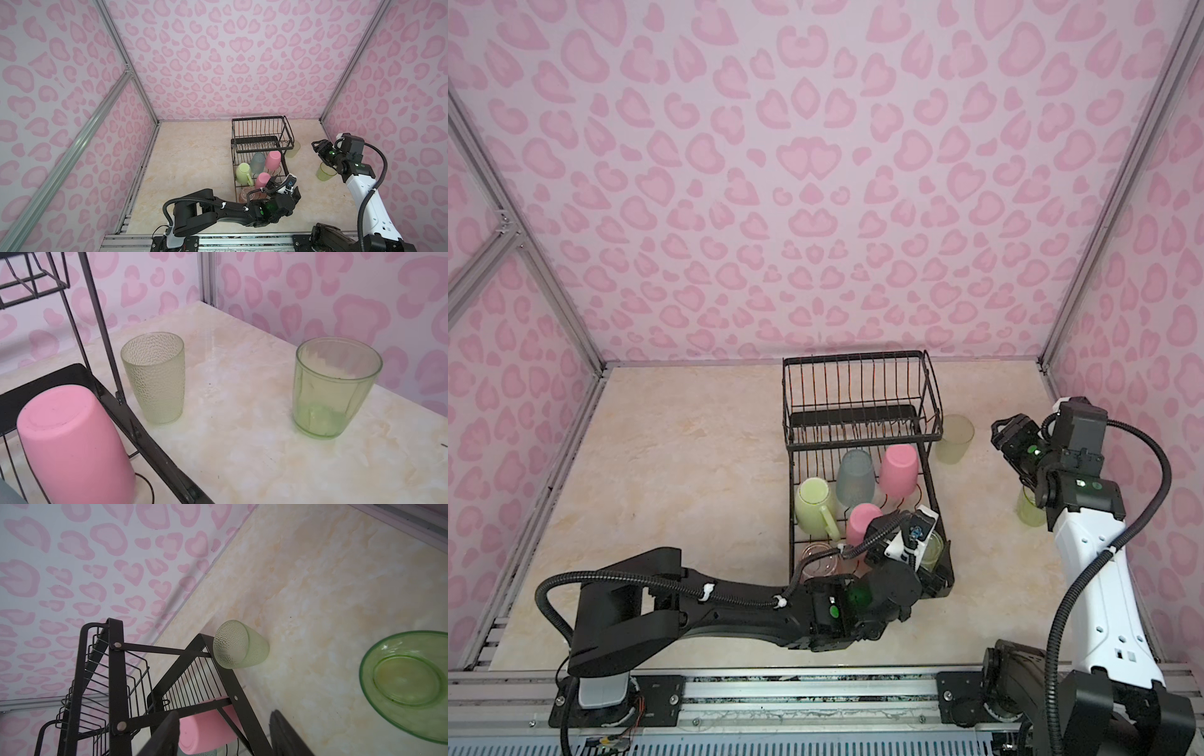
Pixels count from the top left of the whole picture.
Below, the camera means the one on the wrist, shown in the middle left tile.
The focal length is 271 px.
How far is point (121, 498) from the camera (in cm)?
25.1
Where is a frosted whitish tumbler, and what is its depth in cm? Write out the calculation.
Location: (154, 378)
Edges: (128, 379), (184, 377)
Apparent size = sqrt((184 - 128)^2 + (379 - 377)^2) = 56 px
True size ≈ 6.8 cm
Distance = focal length * true size / apparent size = 271 * 6.8 / 56 = 32.9 cm
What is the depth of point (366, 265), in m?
0.404
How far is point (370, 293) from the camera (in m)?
0.415
